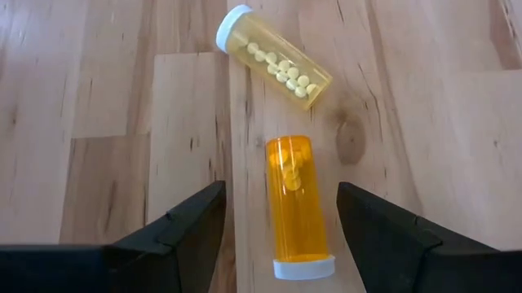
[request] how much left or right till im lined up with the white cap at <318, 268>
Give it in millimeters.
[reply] 14 mm right
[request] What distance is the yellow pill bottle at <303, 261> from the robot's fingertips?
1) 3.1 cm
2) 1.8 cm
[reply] 1)
